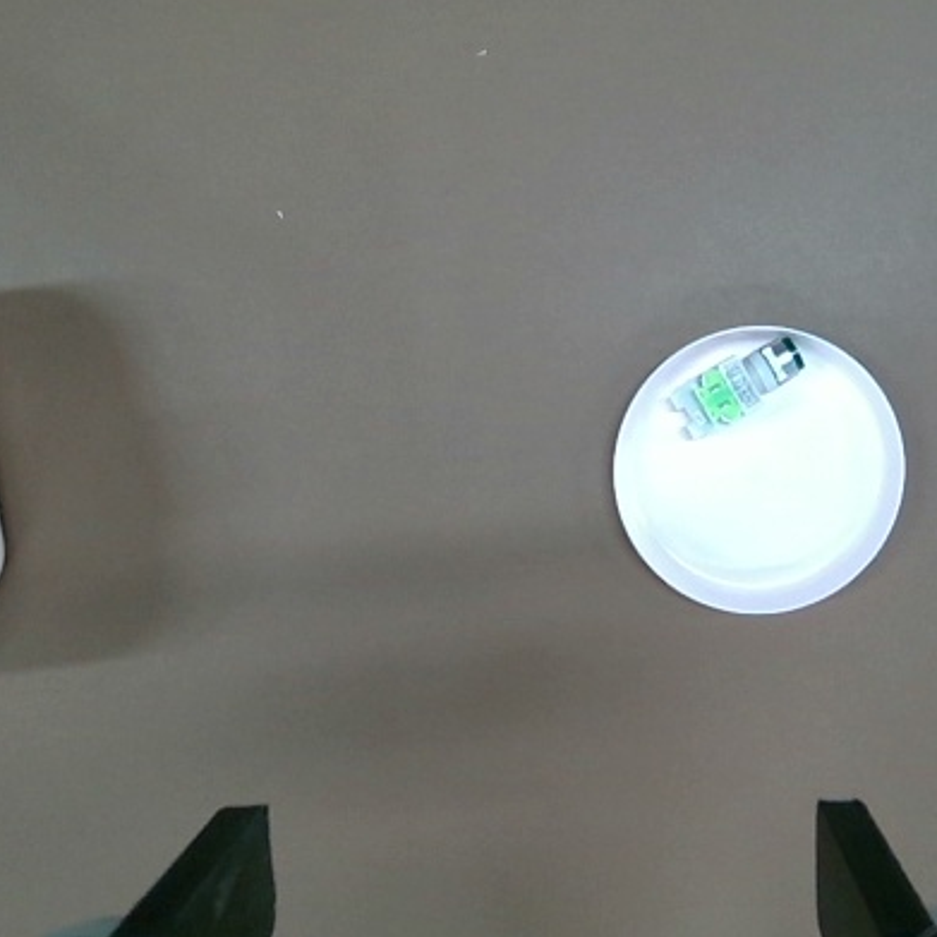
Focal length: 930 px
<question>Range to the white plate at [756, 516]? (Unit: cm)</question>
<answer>61 cm or so.</answer>
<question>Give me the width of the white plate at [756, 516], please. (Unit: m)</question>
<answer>Roughly 0.19 m.</answer>
